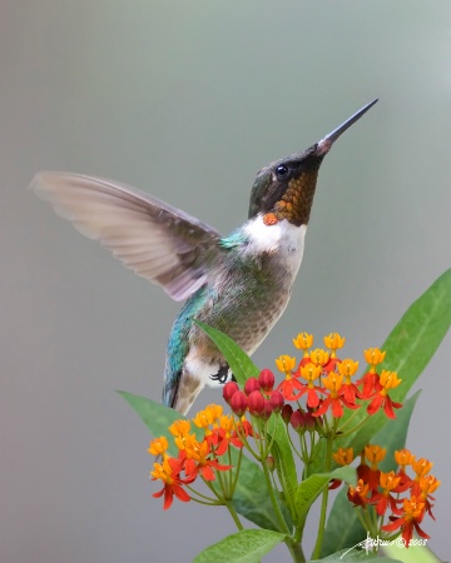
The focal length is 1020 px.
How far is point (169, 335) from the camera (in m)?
0.22
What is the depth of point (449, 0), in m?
0.22
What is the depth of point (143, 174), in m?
0.22
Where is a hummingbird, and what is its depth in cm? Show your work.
Pixel: (204, 257)
Opposite edges: (31, 187), (300, 262)
Span in the image = sqrt((300 - 31)^2 + (262 - 187)^2) = 279 px
True span: about 5.7 cm
Depth = focal length * true span / span in the image = 1020 * 5.7 / 279 = 20.8 cm
